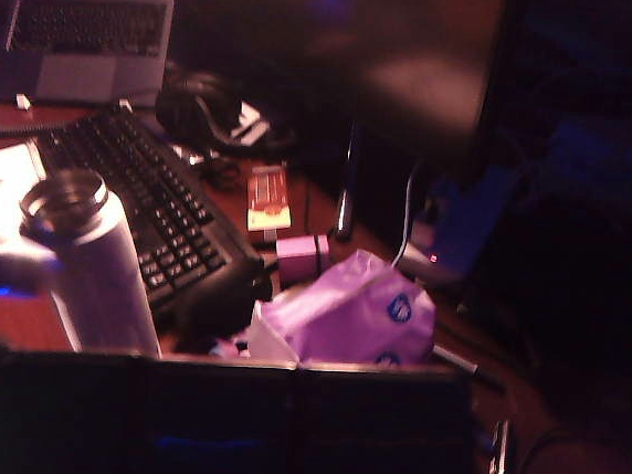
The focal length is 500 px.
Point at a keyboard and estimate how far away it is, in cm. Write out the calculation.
Location: (116, 29)
Opposite edges: (14, 24), (162, 29)
Size in the image = √((162 - 14)² + (29 - 24)²) = 148 px
True size ≈ 27.7 cm
Depth = focal length · true size / size in the image = 500 · 27.7 / 148 = 93.6 cm
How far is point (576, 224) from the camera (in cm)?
61.5
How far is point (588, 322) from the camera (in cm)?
49.0
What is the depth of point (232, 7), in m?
0.746
